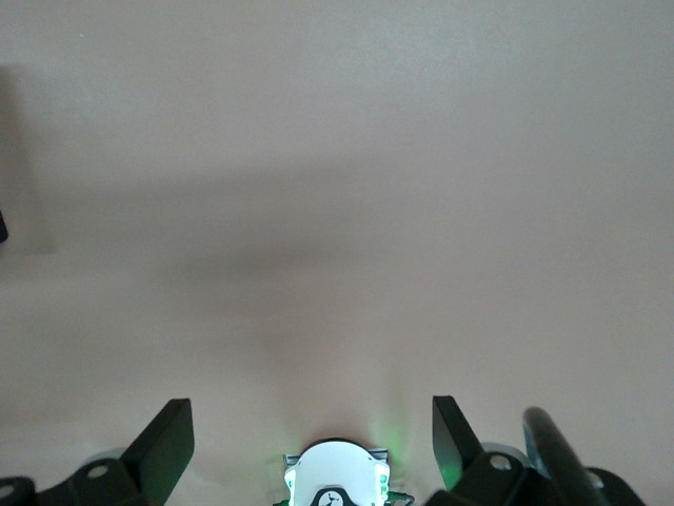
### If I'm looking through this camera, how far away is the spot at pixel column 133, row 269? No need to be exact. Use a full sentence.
The spot at pixel column 133, row 269 sits 24 in from the camera.

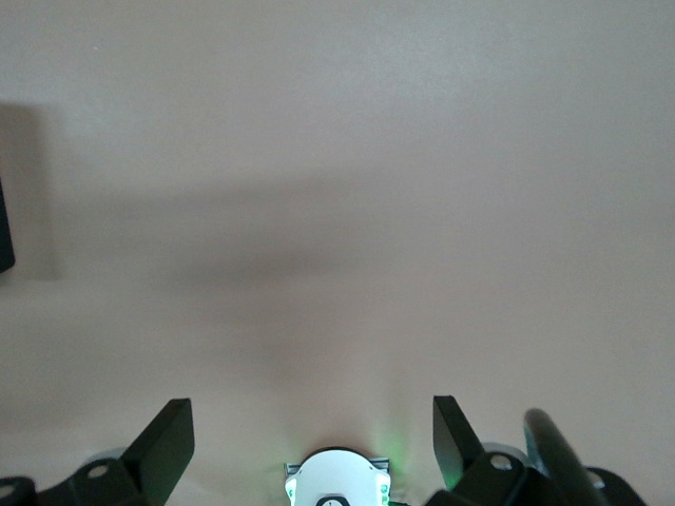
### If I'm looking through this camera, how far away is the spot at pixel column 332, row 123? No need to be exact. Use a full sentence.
The spot at pixel column 332, row 123 sits 21 in from the camera.

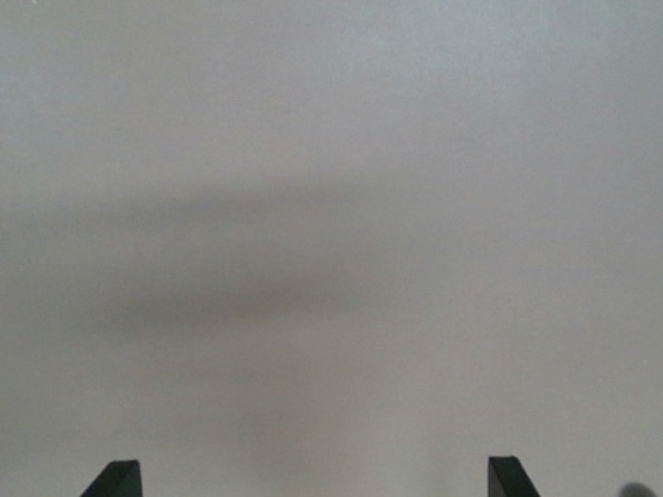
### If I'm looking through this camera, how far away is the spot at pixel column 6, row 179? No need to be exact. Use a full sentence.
The spot at pixel column 6, row 179 sits 24 in from the camera.

